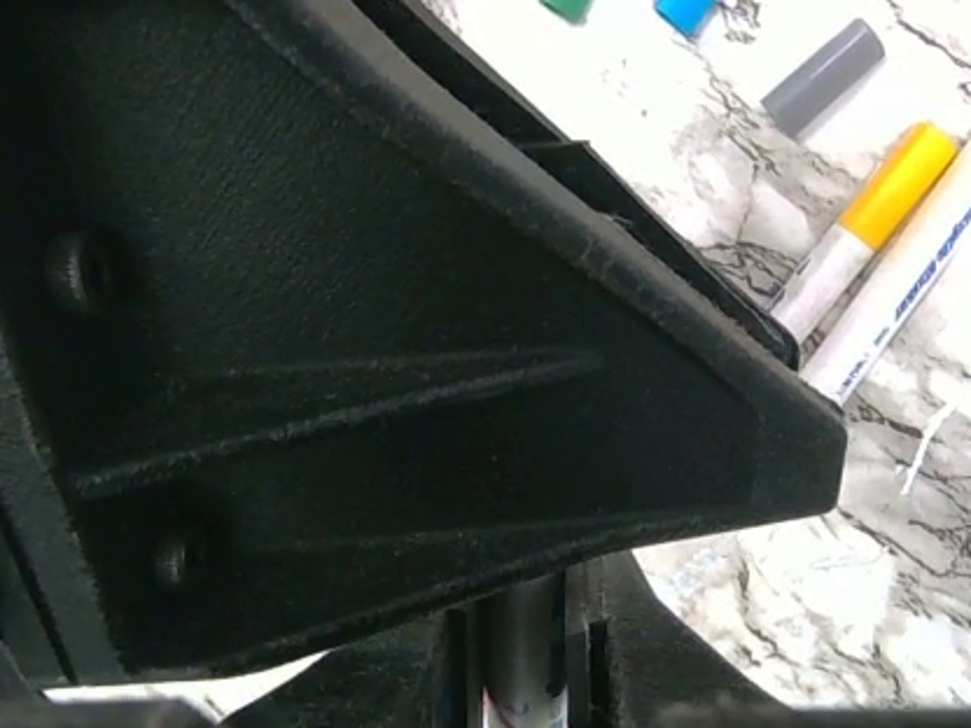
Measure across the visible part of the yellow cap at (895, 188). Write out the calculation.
Actual size ≈ 3.1 cm
Edges: (856, 237), (941, 131)
Apparent size = √((941 - 856)² + (237 - 131)²) = 136 px
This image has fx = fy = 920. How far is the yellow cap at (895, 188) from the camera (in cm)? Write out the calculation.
Depth = focal length · actual size / apparent size = 920 · 3.1 / 136 = 21.0 cm
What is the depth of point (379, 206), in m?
0.079
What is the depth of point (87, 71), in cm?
6.8
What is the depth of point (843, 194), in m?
0.233
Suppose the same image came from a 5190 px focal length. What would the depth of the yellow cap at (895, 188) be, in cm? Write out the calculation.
Depth = focal length · actual size / apparent size = 5190 · 3.1 / 136 = 118.3 cm
